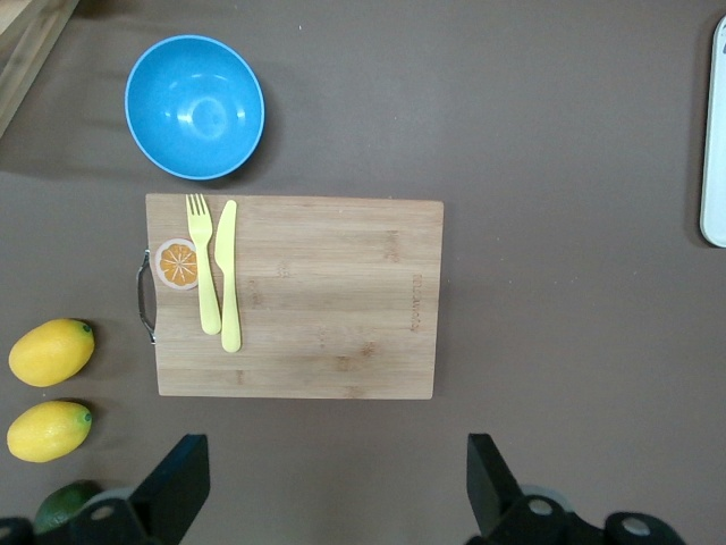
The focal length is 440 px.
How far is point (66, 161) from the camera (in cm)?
47.9
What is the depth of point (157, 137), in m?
0.44
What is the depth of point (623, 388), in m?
0.55
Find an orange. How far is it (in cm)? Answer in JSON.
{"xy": [175, 254], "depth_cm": 48.6}
